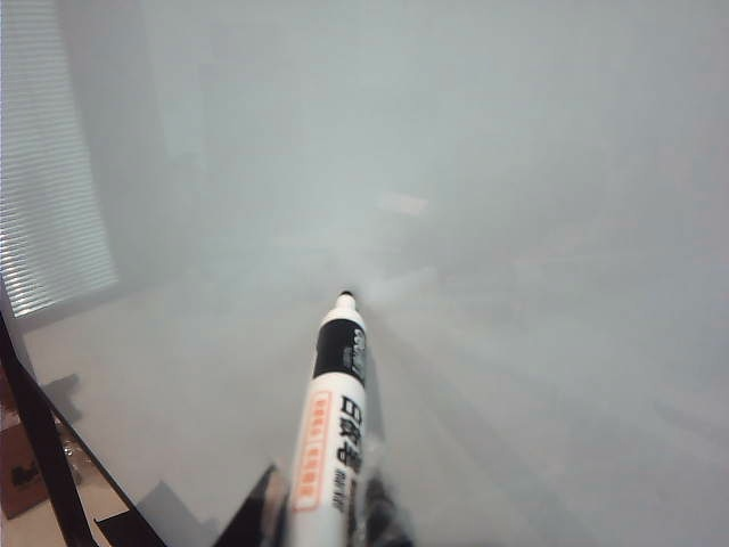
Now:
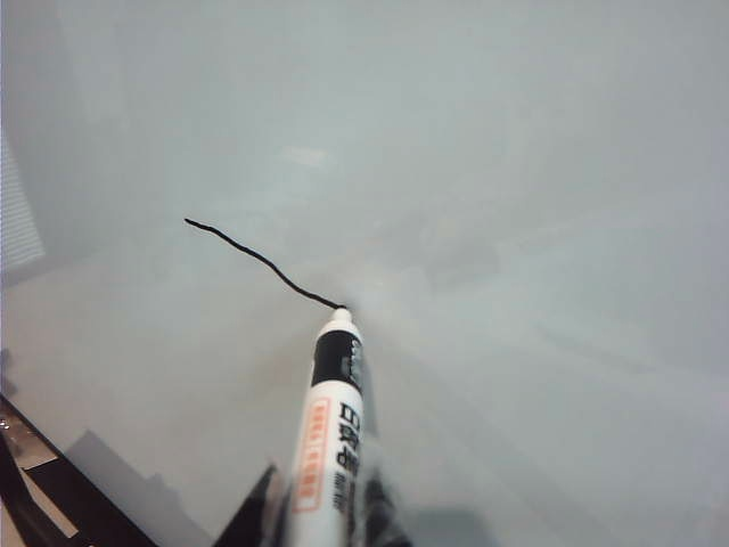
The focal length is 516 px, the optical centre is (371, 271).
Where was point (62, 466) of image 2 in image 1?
[133, 519]
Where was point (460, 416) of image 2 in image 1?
out of view
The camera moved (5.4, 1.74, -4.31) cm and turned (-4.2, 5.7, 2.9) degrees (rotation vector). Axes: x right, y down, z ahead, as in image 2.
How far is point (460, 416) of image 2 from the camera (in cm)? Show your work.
Match in image 1: out of view, so can't triangulate
Depth by eye ≈ 19.0 cm
